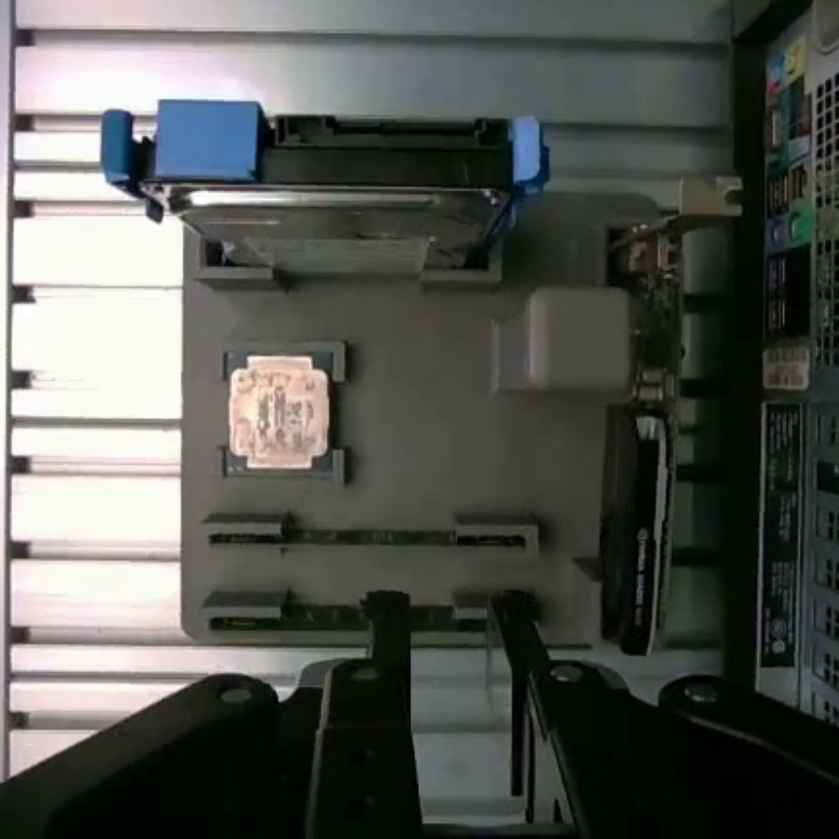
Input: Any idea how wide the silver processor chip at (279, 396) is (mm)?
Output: About 44 millimeters
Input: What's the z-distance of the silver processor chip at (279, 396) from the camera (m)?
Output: About 0.335 meters
